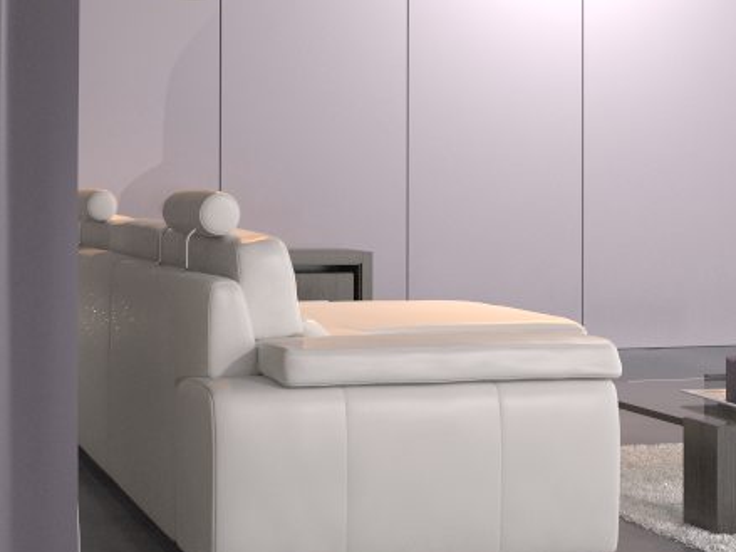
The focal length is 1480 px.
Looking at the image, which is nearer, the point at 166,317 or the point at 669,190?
the point at 166,317

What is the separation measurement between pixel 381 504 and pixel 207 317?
21.2 inches

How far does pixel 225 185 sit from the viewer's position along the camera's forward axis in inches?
290

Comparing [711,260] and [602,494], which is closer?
[602,494]

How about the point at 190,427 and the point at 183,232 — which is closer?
the point at 190,427

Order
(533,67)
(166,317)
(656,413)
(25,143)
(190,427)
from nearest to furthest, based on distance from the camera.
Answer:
(25,143) < (190,427) < (166,317) < (656,413) < (533,67)

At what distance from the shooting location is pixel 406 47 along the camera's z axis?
7650 millimetres

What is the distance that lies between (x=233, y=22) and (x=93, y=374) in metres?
3.42

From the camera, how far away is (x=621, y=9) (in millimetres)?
8067

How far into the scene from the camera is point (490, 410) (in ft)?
10.6

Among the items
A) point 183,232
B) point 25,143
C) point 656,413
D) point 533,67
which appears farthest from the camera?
point 533,67

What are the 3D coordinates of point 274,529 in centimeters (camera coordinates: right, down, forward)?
(-19, 52, 308)

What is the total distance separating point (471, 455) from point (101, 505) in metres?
1.27

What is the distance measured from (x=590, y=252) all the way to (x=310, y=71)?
1.83m

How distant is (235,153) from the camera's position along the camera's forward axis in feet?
24.2

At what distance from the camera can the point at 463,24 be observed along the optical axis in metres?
7.75

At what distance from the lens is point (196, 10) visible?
7248mm

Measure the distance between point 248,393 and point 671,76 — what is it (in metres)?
5.62

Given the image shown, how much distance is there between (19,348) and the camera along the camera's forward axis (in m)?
1.38

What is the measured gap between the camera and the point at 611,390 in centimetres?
335

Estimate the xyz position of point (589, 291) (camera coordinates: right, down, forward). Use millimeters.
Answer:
(1172, 74, 8095)

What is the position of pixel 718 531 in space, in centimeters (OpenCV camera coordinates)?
(85, 62, 380)

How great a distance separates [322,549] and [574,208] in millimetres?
5139
